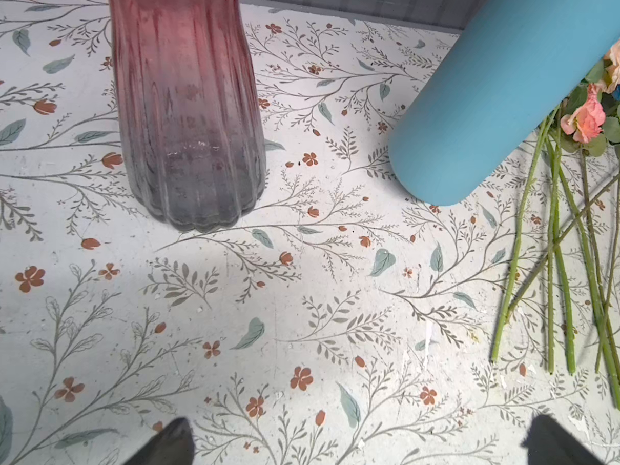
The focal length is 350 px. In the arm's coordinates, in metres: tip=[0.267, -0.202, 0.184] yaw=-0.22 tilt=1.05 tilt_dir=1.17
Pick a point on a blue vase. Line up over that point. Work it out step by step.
Blue vase: pixel (556, 15)
Spot straight below the gripper: (285, 453)
Error right in the picture ≈ 0.110 m
Error up in the picture ≈ 0.203 m
Picture right, in the arm's axes = (cos(yaw), sin(yaw)) = (cos(-0.22), sin(-0.22)) = (0.976, -0.218)
Picture up, in the arm's axes = (-sin(yaw), cos(yaw)) = (0.218, 0.976)
Move = error right * picture right + error up * picture up = 0.110 * (0.976, -0.218) + 0.203 * (0.218, 0.976) = (0.152, 0.174) m
Target = tip + move = (0.267, -0.202) + (0.152, 0.174) = (0.419, -0.028) m
Length of the move = sqrt(0.152^2 + 0.174^2) = 0.231 m
Lined up already (within 0.02 m)? 0.231 >= 0.02, so no
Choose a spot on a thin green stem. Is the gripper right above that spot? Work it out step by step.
Thin green stem: pixel (539, 145)
Spot straight below the gripper: (285, 453)
Error right in the picture ≈ 0.281 m
Error up in the picture ≈ 0.319 m
Picture right, in the arm's axes = (cos(yaw), sin(yaw)) = (cos(-0.22), sin(-0.22)) = (0.976, -0.218)
Picture up, in the arm's axes = (-sin(yaw), cos(yaw)) = (0.218, 0.976)
Move = error right * picture right + error up * picture up = 0.281 * (0.976, -0.218) + 0.319 * (0.218, 0.976) = (0.344, 0.250) m
Target = tip + move = (0.267, -0.202) + (0.344, 0.250) = (0.611, 0.048) m
Length of the move = sqrt(0.344^2 + 0.250^2) = 0.425 m
Lined up (within 0.02 m)? 0.425 >= 0.02, so no
